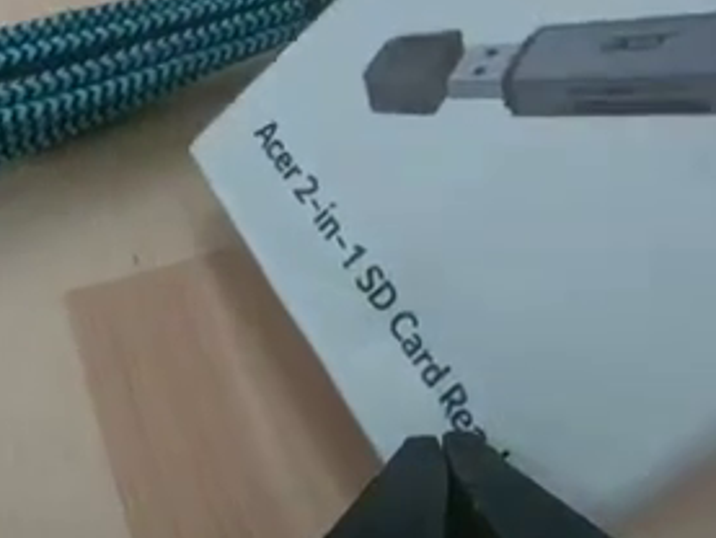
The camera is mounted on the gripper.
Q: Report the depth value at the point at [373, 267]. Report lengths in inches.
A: Around 4.5 inches.
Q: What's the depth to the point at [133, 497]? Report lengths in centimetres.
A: 10.9 centimetres.
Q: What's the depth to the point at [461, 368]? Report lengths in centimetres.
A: That's 10.8 centimetres.
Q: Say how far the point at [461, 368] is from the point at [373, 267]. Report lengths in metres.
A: Looks like 0.019 metres.
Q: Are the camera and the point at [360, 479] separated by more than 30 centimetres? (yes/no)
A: no
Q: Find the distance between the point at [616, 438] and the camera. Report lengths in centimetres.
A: I'd say 9.9 centimetres.
